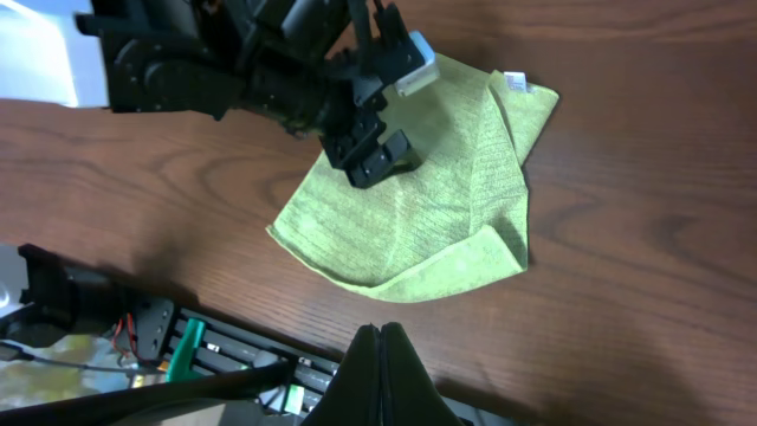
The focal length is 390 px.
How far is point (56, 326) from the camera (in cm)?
38.5
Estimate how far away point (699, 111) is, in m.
0.353
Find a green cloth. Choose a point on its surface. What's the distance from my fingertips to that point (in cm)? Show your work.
Where the fingertips would meet: pixel (374, 352), depth ≈ 9.5 cm
Green cloth: pixel (419, 238), depth ≈ 40.5 cm
Ahead = object depth − fingertip depth = 40.5 − 9.5 = 31.0 cm
Right of the fingertips ≈ 4.7 cm
Down from the fingertips ≈ -0.6 cm
Total distance = √(ahead² + right² + down²) = √(31.0² + 4.7² + (-0.6)²) = 31.4 cm
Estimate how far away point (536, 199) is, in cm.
38.0
